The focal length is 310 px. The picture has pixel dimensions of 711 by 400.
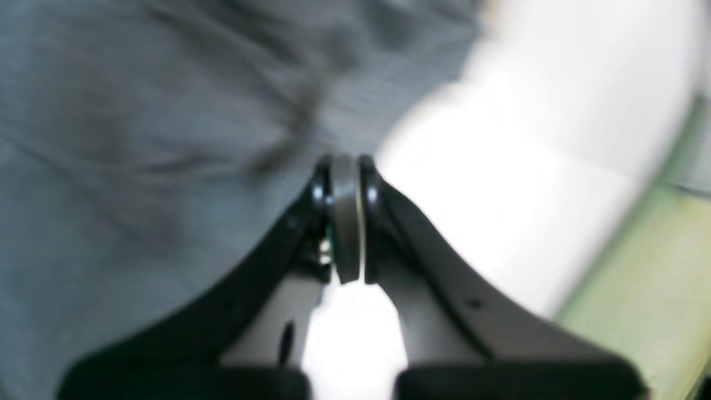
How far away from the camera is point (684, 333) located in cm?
41.8

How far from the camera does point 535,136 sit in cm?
19.9

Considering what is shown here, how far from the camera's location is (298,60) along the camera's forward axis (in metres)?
0.132

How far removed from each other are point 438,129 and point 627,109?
18.8cm

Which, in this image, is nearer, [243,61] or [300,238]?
[300,238]

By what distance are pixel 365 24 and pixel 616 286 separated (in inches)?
13.03

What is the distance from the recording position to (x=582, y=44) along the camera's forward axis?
0.198 metres

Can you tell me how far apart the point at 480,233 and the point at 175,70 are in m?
0.184

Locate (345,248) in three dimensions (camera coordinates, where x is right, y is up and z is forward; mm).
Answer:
(-3, -15, 93)

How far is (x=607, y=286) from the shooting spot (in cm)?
28.1

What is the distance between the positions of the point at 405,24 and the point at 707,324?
0.678 metres

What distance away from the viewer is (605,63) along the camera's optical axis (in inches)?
8.37

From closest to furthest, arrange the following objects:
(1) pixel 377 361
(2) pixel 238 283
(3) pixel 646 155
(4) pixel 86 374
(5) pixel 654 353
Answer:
1. (4) pixel 86 374
2. (2) pixel 238 283
3. (1) pixel 377 361
4. (3) pixel 646 155
5. (5) pixel 654 353

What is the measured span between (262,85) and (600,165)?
0.843 feet

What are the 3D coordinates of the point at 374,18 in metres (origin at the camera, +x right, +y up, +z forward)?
(0.008, 0.083, 0.138)

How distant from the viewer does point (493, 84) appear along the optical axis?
17.4cm

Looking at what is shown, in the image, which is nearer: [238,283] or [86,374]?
[86,374]

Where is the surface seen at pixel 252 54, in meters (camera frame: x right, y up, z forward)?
(-0.043, 0.060, 0.125)

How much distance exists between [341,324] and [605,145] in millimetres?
241

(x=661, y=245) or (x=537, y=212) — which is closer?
(x=537, y=212)

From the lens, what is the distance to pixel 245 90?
12.9cm

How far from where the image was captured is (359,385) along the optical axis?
0.178 meters

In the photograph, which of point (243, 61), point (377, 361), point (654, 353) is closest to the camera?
point (243, 61)
